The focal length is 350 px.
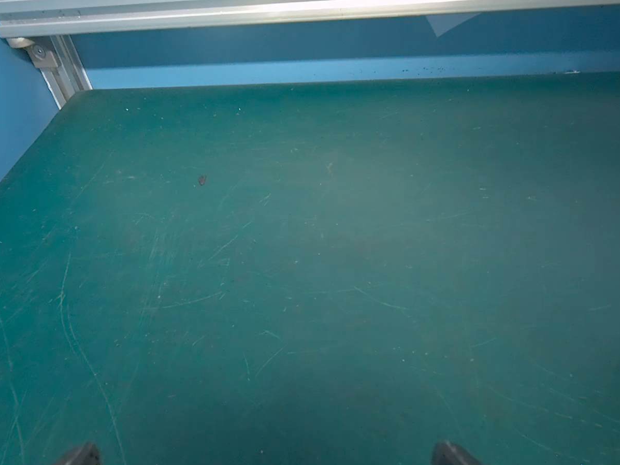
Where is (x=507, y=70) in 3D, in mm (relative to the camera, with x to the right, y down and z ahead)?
(196, -152, 389)

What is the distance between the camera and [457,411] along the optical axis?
0.537 ft

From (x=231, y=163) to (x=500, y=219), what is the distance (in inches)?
7.69

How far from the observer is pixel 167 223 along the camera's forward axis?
9.36 inches

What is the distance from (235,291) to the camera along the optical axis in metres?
0.20

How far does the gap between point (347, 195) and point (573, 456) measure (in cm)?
17.1

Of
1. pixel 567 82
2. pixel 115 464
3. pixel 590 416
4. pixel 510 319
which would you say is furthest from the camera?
pixel 567 82

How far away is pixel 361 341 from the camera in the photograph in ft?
0.60

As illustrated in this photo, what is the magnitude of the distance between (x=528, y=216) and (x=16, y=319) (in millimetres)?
325

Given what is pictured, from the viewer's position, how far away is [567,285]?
211 millimetres

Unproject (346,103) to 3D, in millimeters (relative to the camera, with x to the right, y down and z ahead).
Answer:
(32, -112, 340)

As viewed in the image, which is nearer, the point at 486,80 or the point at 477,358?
the point at 477,358

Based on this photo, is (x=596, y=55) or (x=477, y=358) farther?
(x=596, y=55)

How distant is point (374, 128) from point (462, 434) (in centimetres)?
22.7

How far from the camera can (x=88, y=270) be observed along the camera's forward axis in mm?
210

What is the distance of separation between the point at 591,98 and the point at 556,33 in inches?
3.11

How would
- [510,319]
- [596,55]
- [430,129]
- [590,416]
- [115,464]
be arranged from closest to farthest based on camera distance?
[115,464] → [590,416] → [510,319] → [430,129] → [596,55]

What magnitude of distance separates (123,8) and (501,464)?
41.1cm

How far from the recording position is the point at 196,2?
31.1cm

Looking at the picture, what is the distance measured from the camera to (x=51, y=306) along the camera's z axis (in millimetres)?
192

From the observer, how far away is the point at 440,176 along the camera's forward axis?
27.1 centimetres

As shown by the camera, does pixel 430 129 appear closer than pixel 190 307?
No

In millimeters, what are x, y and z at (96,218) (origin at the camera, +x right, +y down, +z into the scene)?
(-160, -9, 240)
